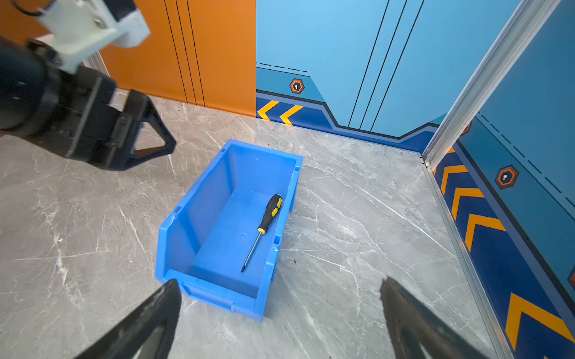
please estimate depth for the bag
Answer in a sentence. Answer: This photo doesn't show any bag.
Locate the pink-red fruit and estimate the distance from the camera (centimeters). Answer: No pink-red fruit in view, so I can't say.
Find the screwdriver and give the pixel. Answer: (268,214)
